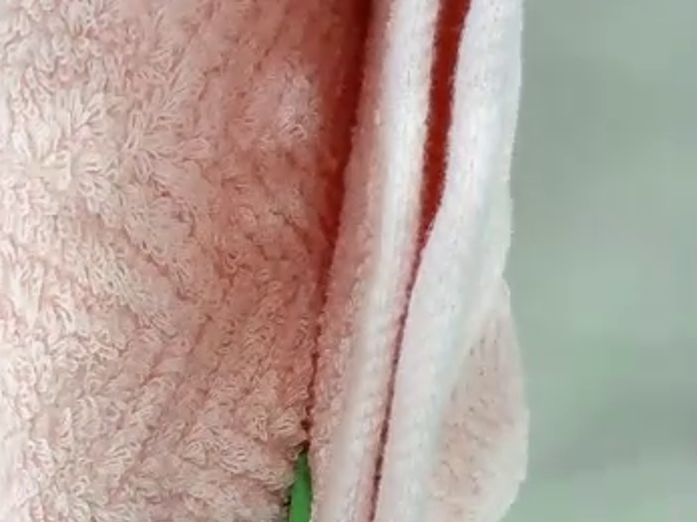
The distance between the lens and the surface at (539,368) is 50.4 centimeters.
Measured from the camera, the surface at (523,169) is 48.4 centimeters away.
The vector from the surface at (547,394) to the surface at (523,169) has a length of 16.1 centimeters.
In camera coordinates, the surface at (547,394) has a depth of 50.5 centimeters.
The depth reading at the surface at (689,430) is 47.5 centimeters.
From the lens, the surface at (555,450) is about 51.1 centimeters away.
